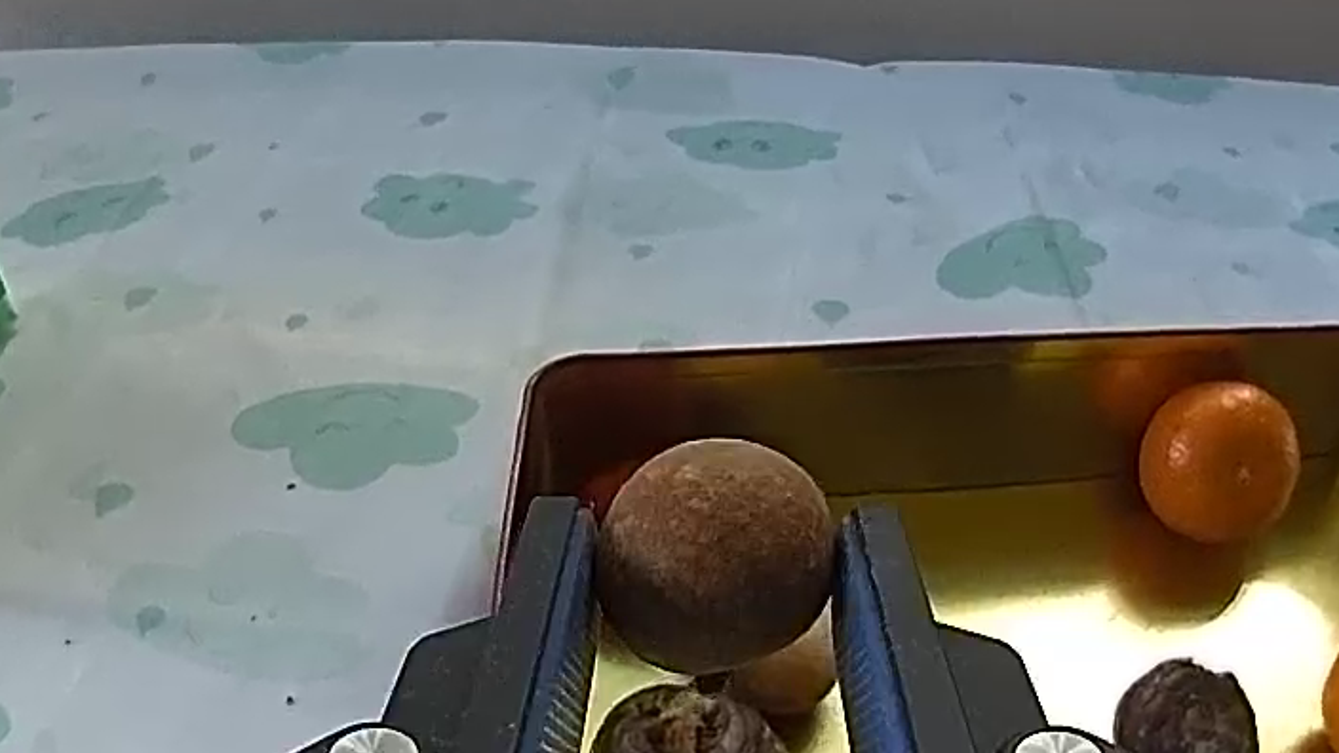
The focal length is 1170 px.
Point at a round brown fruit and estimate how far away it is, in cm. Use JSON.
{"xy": [719, 525], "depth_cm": 11.3}
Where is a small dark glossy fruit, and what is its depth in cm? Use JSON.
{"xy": [1183, 715], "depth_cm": 20.7}
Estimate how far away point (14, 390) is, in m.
0.321
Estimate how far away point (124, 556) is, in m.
0.268
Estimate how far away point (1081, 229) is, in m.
0.415
